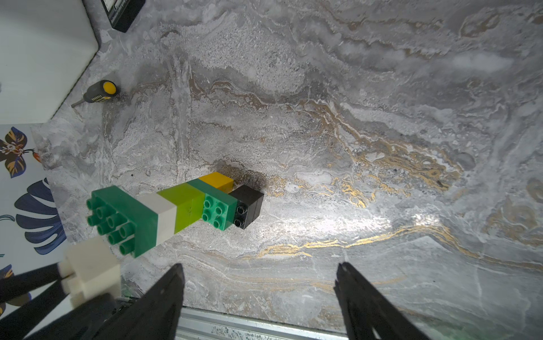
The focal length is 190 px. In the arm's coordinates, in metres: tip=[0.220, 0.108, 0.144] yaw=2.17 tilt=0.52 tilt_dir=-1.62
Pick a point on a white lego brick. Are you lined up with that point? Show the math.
White lego brick: at (157, 203)
Where the gripper would land: (314, 196)
Offset right in the picture ≈ -0.126 m
Offset up in the picture ≈ 0.005 m, after correcting for the viewing angle (in raw pixels, the point is below the landing spot)
Picture right, in the arm's axes = (cos(yaw), sin(yaw)) = (cos(2.17), sin(2.17)) = (-0.564, 0.826)
Picture up, in the arm's axes = (-sin(yaw), cos(yaw)) = (-0.826, -0.564)
Move = offset right × picture right + offset up × picture up = -0.126 × (-0.564, 0.826) + 0.005 × (-0.826, -0.564) = (0.067, -0.107) m
New position = tip + move = (0.220, 0.108) + (0.067, -0.107) = (0.287, 0.001) m
Length of the move = √(0.067² + (-0.107)²) = 0.126 m
Lined up (within 0.02 m)? 0.126 ≥ 0.02, so no
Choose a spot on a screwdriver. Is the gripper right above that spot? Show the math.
Screwdriver: at (100, 91)
Where the gripper would land: (314, 196)
Offset right in the picture ≈ -0.352 m
Offset up in the picture ≈ 0.130 m
Picture right, in the arm's axes = (cos(yaw), sin(yaw)) = (cos(2.17), sin(2.17)) = (-0.564, 0.826)
Picture up, in the arm's axes = (-sin(yaw), cos(yaw)) = (-0.826, -0.564)
Move = offset right × picture right + offset up × picture up = -0.352 × (-0.564, 0.826) + 0.130 × (-0.826, -0.564) = (0.091, -0.364) m
New position = tip + move = (0.220, 0.108) + (0.091, -0.364) = (0.311, -0.256) m
Length of the move = √(0.091² + (-0.364)²) = 0.375 m
Lined up (within 0.02 m)? 0.375 ≥ 0.02, so no
